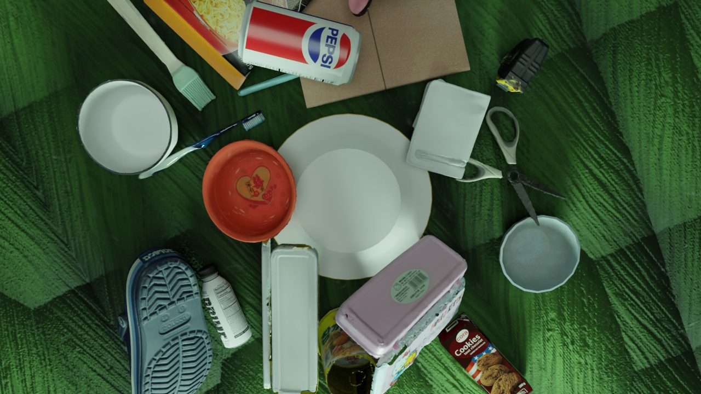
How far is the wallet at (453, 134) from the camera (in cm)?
64.7
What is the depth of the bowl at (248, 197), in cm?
65.1
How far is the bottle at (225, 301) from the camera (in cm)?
69.0
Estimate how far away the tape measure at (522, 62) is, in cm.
62.5
